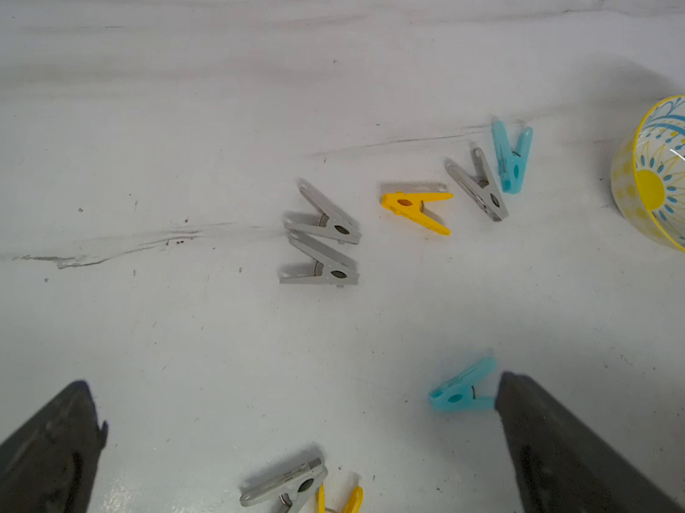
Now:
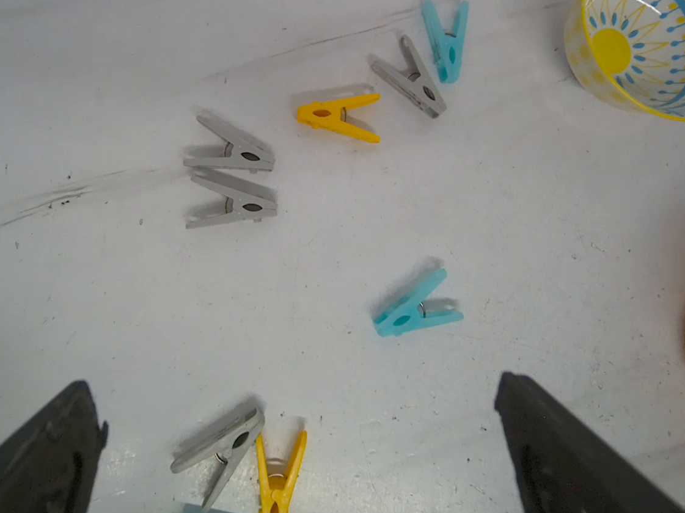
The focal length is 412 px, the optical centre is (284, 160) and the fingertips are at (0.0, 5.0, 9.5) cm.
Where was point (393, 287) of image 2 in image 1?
[448, 366]
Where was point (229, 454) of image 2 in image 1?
[294, 497]
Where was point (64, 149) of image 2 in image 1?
[184, 197]
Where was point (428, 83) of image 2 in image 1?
[494, 191]
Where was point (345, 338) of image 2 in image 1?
[402, 405]
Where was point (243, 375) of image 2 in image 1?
[310, 425]
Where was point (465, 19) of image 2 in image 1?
[528, 142]
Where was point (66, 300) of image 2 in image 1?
[168, 329]
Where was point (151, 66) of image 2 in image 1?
[266, 138]
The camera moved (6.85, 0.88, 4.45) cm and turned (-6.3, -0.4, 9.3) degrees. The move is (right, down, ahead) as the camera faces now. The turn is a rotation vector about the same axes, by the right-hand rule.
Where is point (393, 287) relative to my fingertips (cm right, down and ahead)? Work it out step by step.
Same point in image 1: (448, 366)
Lens distortion: small
Without the rotation = (448, 366) rotated by (6.3, 0.4, -9.3) degrees = (471, 285)
Disparity in x = 471 - 393 = 78 px
Pixels from centre = 471 - 284 = 187 px
Depth = (focal length * move right - pixels from centre * move ahead) / disparity = (412 * 6.85 - 187 * 4.45) / 78 = (2822.2 - 832.15) / 78 = 1990.05 / 78 = 25.5 cm
Right of the camera ~ 6.8 cm
Down from the camera ~ 7.3 cm
From the fingertips = (right, down, depth) - fingertips = (6.8, 7.3, 25.5) - (0.0, 5.0, 9.5) = (6.8, 2.3, 16.0) cm
Between the fingers? no
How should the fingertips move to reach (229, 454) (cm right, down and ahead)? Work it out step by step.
Same point in image 1: (294, 497)
Lens distortion: small
Without the rotation = (294, 497) rotated by (6.3, 0.4, -9.3) degrees = (343, 422)
Disparity in x = 343 - 229 = 114 px
Pixels from centre = 343 - 284 = 59 px
Depth = (focal length * move right - pixels from centre * move ahead) / disparity = (412 * 6.85 - 59 * 4.45) / 114 = (2822.2 - 262.55) / 114 = 2559.65 / 114 = 22.5 cm
Right of the camera ~ -3.0 cm
Down from the camera ~ 15.0 cm
From the fingertips = (right, down, depth) - fingertips = (-3.0, 15.0, 22.5) - (0.0, 5.0, 9.5) = (-3.0, 10.0, 13.0) cm
Between the fingers? no
